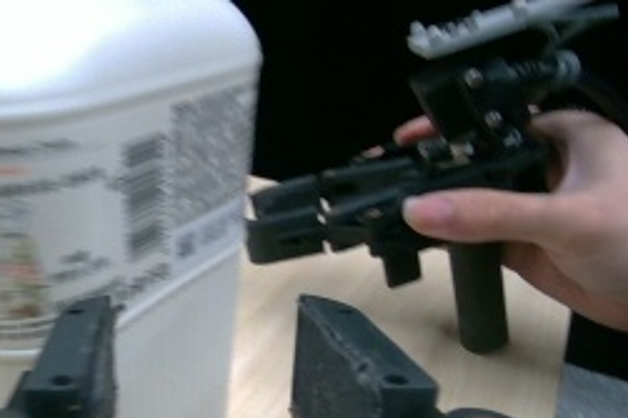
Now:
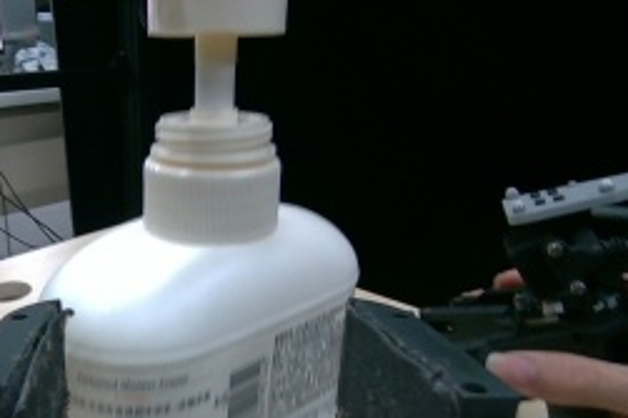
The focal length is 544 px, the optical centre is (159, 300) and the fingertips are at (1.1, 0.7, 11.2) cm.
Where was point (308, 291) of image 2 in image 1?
[208, 54]
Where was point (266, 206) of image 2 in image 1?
out of view
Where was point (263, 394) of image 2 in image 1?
[165, 185]
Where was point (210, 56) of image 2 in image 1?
out of view
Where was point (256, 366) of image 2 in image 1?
[154, 143]
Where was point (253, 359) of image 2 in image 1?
[150, 132]
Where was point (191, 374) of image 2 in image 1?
[73, 138]
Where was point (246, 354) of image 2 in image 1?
[140, 123]
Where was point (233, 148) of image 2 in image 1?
out of view
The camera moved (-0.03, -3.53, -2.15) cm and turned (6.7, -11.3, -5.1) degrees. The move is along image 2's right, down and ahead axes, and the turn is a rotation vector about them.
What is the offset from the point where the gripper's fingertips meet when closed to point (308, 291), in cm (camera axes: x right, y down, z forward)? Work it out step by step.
Same point in image 1: (208, 54)
Lens distortion: small
Corrected for the turn = (208, 54) rotated by (-6.7, 11.3, 5.1) degrees = (334, 129)
Shift in y = 129 - 291 = -162 px
Pixels from centre = 129 - 300 = -171 px
Depth = (focal length × move down - pixels from centre × move ahead) / shift = (544 × (-3.53) - (-171) × (-2.15)) / (-162) = (-1920.32 - 367.65) / (-162) = -2287.97 / (-162) = 14.1 cm
Right of the camera = (x - centre x) × depth / focal length = (308 - 159) × 14.1 / 544 = 3.9 cm
Down from the camera = (y - centre y) × depth / focal length = (291 - 300) × 14.1 / 544 = -0.2 cm
From the fingertips = (right, down, depth) - fingertips = (3.9, -0.2, 14.1) - (1.1, 0.7, 11.2) = (2.8, -0.9, 2.9) cm
Between the fingers? no
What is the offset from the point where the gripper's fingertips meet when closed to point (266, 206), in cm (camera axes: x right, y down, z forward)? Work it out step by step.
Same point in image 1: out of view, so can't triangulate
Depth by eye ≈ 13.5 cm
Right of the camera = (x - centre x) × depth / focal length = (266 - 159) × 13.5 / 544 = 2.7 cm
Down from the camera = (y - centre y) × depth / focal length = (206 - 300) × 13.5 / 544 = -2.3 cm
From the fingertips = (right, down, depth) - fingertips = (2.7, -2.3, 13.5) - (1.1, 0.7, 11.2) = (1.6, -3.0, 2.3) cm
Between the fingers? no
